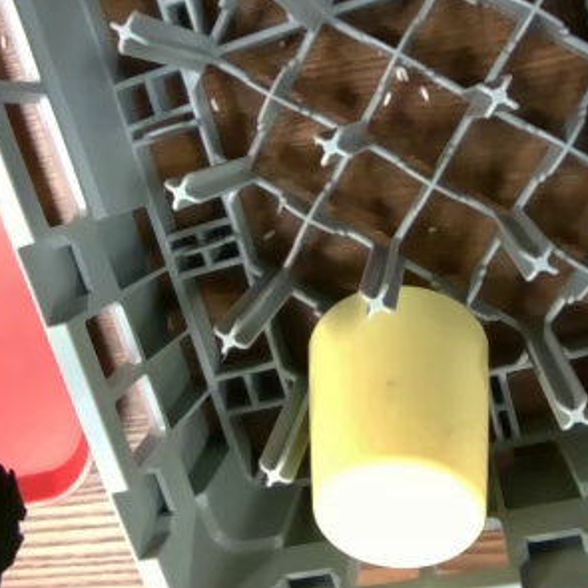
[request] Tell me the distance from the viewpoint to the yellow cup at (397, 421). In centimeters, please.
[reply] ~20.8 cm.
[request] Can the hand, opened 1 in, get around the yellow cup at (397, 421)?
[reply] No.
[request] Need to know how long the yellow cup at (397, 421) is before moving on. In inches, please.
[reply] ~3.6 in.
